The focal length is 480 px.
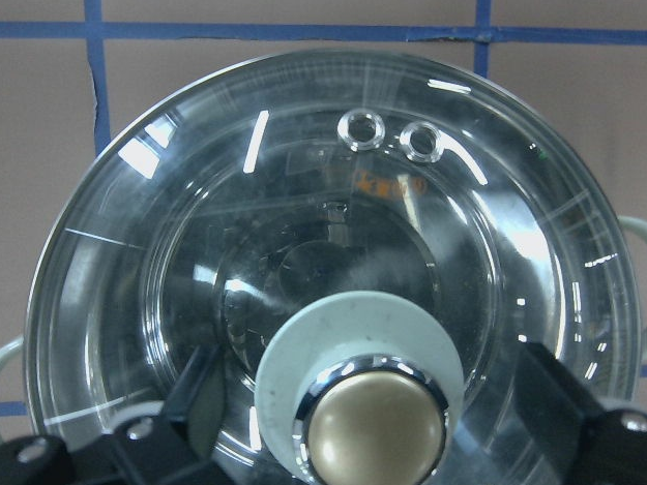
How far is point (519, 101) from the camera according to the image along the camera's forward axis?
0.560ft

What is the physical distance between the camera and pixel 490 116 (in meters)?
0.176

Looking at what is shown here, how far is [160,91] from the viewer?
0.985ft

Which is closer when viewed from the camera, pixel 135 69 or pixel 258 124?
pixel 258 124

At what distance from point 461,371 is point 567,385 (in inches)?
1.59

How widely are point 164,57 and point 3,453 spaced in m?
0.258

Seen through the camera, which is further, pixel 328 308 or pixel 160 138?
pixel 160 138

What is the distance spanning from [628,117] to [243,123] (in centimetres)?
27.6

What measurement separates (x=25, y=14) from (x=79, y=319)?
0.215 m

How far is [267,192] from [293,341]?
2.67 inches

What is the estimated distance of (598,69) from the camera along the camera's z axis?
316mm

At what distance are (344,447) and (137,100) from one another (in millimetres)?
252

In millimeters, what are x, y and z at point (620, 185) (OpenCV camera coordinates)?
(203, -39, 327)

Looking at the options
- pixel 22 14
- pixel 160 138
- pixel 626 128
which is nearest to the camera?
pixel 160 138

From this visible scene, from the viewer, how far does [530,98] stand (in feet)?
1.033

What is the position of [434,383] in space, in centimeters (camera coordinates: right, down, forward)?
(3.0, 3.9, 13.2)

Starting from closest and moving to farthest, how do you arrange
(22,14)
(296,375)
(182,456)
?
(182,456) < (296,375) < (22,14)

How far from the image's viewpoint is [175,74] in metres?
0.300

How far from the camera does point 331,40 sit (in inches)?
11.90

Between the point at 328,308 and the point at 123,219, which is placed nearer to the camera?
the point at 328,308

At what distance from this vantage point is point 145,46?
29.6cm

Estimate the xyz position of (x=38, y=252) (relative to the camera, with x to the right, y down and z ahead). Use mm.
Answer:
(-178, 7, 307)

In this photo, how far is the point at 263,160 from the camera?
188 mm
